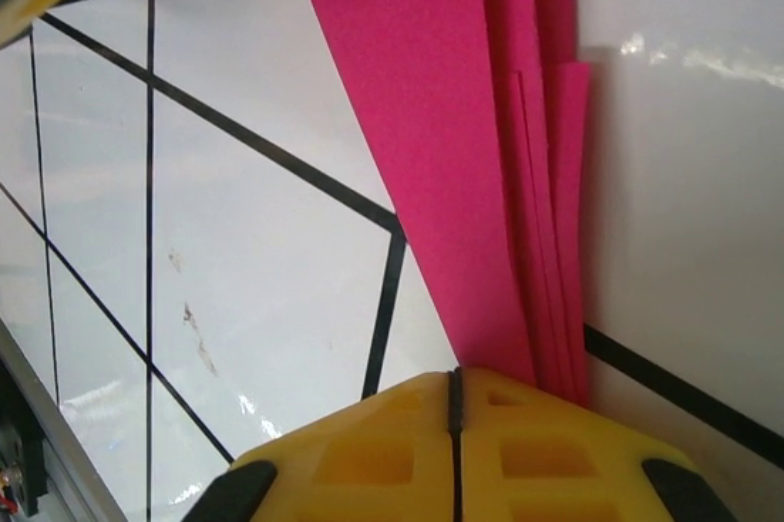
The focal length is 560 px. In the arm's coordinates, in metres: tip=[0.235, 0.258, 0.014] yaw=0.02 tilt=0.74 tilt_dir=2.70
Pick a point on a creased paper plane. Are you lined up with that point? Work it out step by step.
Creased paper plane: pixel (433, 60)
Spot straight below the gripper: (479, 388)
Offset right in the picture ~ -0.003 m
Offset up in the picture ~ 0.055 m
Picture right, in the arm's axes = (cos(yaw), sin(yaw)) = (cos(0.02), sin(0.02)) = (1.000, 0.020)
Picture up, in the arm's axes = (-sin(yaw), cos(yaw)) = (-0.020, 1.000)
Move = offset right * picture right + offset up * picture up = -0.003 * (1.000, 0.020) + 0.055 * (-0.020, 1.000) = (-0.004, 0.055) m
Goal = tip + move = (0.235, 0.258) + (-0.004, 0.055) = (0.231, 0.313) m
Distance to move = sqrt((-0.004)**2 + 0.055**2) = 0.055 m
Lined up (within 0.02 m)? 0.055 >= 0.02, so no
